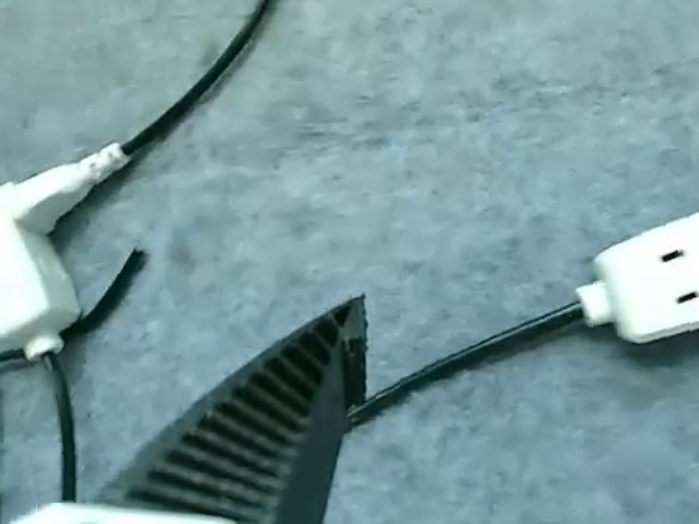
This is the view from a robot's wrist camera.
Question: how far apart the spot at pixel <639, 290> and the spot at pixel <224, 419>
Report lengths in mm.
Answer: 127 millimetres

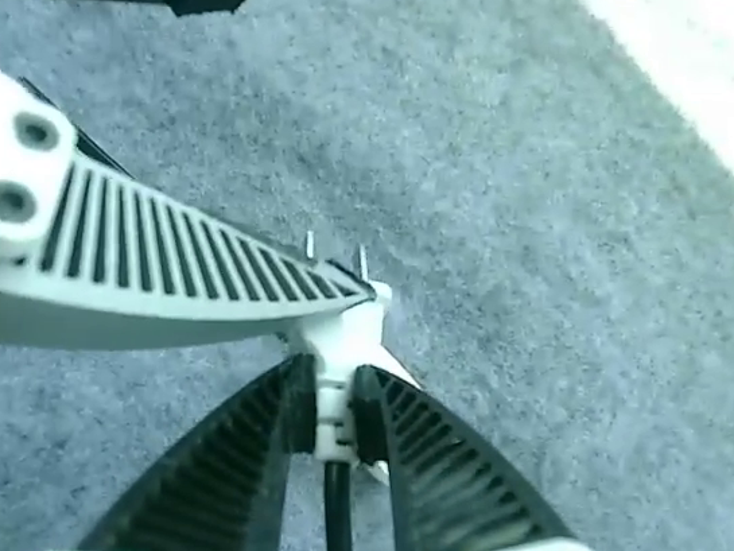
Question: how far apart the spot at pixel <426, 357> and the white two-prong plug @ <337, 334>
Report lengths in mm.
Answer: 96 millimetres

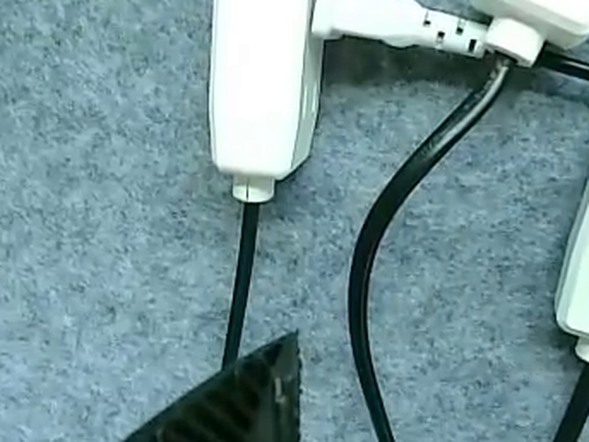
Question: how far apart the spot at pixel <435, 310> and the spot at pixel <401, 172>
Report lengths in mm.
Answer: 48 millimetres

